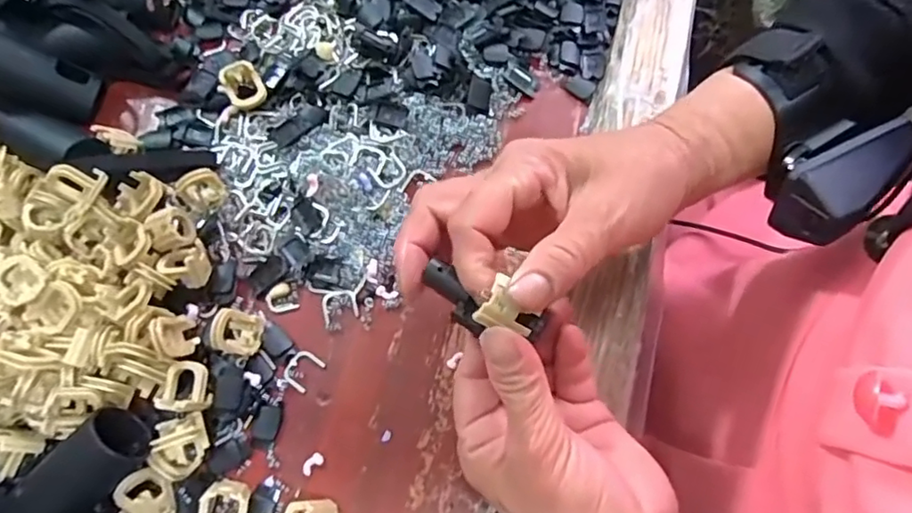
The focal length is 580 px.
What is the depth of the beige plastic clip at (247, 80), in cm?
34.7
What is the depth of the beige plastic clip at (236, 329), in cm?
29.9
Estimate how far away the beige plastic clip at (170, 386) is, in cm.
29.0
